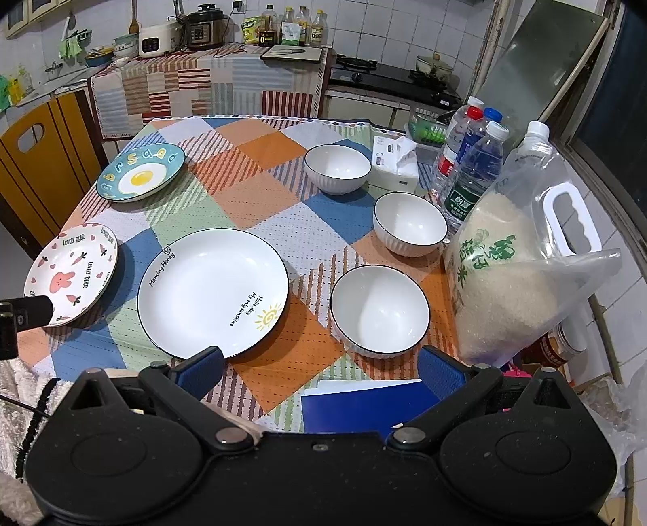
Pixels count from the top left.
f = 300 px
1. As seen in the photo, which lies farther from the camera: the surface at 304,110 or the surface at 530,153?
surface at 304,110
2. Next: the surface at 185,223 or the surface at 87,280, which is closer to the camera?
surface at 87,280
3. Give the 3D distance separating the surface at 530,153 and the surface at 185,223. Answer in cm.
52.9
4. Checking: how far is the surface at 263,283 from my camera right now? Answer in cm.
40.4
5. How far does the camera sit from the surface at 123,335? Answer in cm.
34.5
